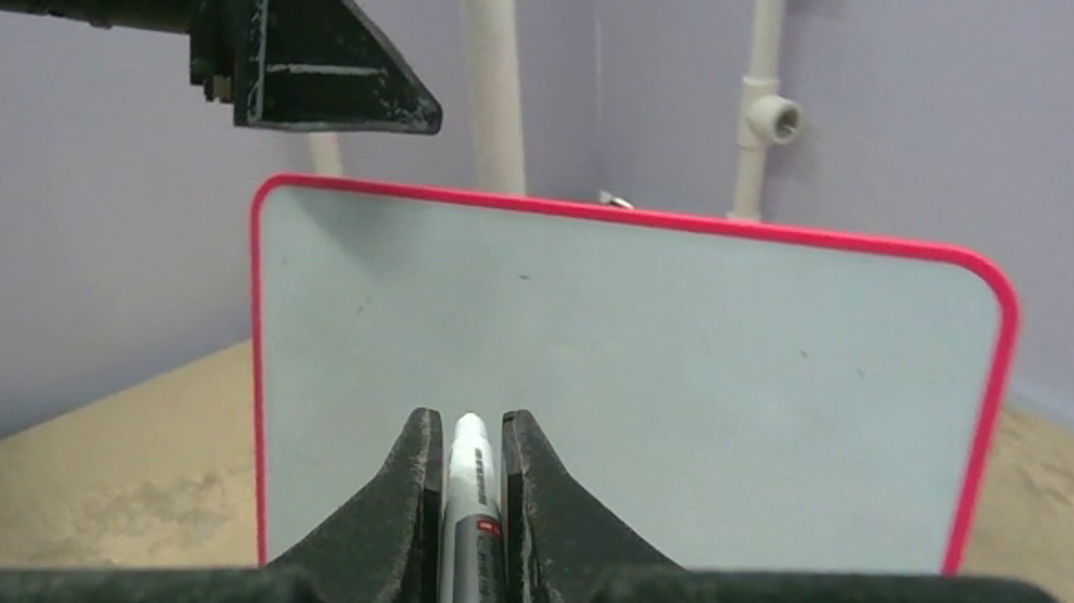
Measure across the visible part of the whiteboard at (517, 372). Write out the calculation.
Real size ≈ 34.5 cm
Opposite edges: (257, 367), (1002, 382)
Apparent size = sqrt((1002 - 257)^2 + (382 - 367)^2) = 745 px
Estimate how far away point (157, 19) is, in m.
0.304
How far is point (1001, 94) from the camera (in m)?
0.570
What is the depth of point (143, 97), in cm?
68.7
